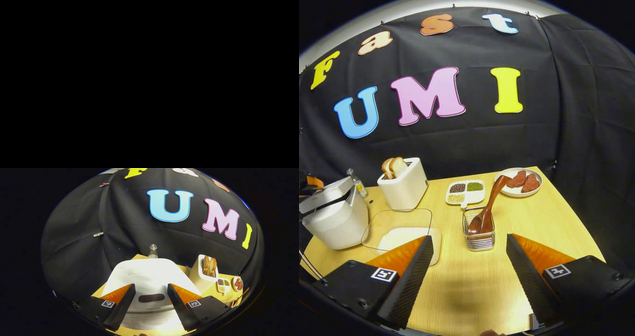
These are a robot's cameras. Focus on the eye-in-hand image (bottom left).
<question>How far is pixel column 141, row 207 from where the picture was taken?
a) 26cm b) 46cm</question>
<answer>b</answer>
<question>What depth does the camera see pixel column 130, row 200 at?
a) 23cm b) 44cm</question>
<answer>b</answer>
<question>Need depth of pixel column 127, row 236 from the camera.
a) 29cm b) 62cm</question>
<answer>b</answer>
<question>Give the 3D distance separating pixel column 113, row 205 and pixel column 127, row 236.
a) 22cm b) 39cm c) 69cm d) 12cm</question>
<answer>b</answer>
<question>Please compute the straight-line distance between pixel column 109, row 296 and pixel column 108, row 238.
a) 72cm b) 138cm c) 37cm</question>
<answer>a</answer>
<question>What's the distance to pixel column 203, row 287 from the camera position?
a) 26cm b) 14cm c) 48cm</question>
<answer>a</answer>
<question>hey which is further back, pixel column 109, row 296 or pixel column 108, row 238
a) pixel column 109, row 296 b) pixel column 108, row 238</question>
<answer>b</answer>
